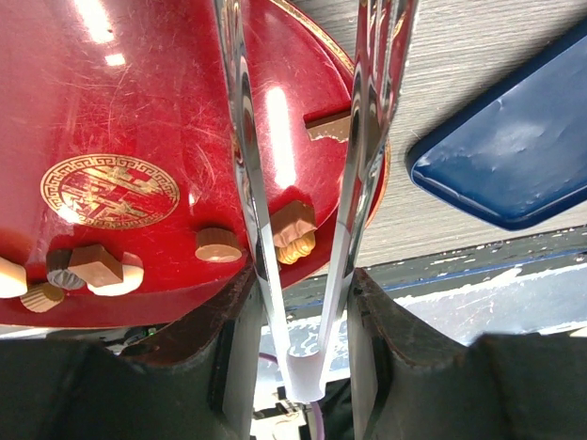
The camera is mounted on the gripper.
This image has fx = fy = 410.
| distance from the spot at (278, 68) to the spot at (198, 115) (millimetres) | 45 |
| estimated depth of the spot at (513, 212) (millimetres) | 339 |
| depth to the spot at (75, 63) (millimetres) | 161 |
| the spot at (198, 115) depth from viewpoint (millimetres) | 193 |
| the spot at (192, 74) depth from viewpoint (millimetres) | 174 |
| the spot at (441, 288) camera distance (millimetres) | 474 |
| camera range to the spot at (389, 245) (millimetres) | 361 |
